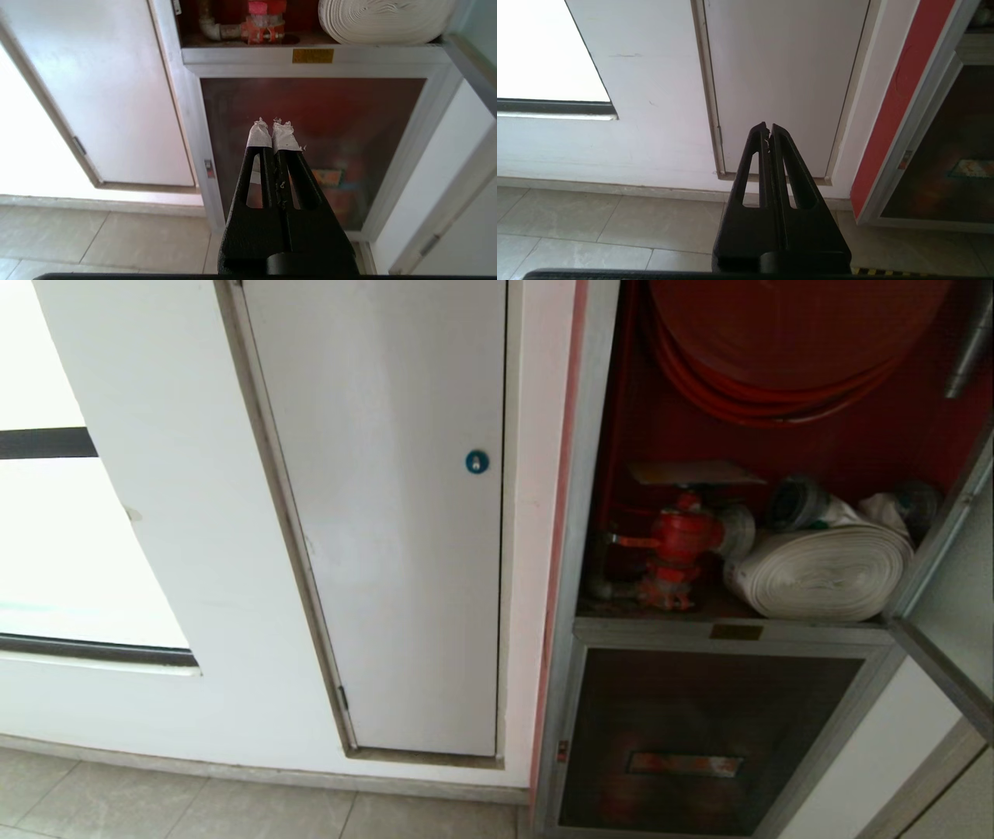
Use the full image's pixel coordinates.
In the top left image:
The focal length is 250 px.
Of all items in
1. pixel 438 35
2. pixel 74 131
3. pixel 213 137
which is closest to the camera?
pixel 438 35

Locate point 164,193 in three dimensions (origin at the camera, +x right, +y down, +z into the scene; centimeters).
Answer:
(-43.3, 26.7, 128.1)

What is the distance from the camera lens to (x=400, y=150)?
2.414 feet

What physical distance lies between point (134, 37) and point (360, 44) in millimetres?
684

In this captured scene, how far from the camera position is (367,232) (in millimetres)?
1033

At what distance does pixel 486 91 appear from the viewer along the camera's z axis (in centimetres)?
36.0

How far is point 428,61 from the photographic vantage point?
56.2 cm

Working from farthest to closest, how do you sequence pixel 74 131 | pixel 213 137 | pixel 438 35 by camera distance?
pixel 74 131 > pixel 213 137 > pixel 438 35

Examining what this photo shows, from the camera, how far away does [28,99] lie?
975 millimetres

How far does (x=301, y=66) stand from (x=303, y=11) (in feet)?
0.607

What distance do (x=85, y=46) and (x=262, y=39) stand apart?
644 millimetres

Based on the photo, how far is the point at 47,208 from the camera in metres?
1.436

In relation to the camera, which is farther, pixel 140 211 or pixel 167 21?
pixel 140 211

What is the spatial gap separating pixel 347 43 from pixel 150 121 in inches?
31.08

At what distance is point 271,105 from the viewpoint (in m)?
0.682

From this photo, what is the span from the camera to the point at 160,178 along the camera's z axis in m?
1.264

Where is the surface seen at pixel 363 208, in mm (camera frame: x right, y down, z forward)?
(429, 252, 933)

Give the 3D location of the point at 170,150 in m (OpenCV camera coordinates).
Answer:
(-0.350, 0.044, 1.123)

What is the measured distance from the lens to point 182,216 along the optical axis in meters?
1.377

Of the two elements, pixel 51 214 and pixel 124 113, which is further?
pixel 51 214

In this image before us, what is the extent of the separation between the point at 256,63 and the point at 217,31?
0.453 feet

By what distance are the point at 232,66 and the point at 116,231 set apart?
46.09 inches
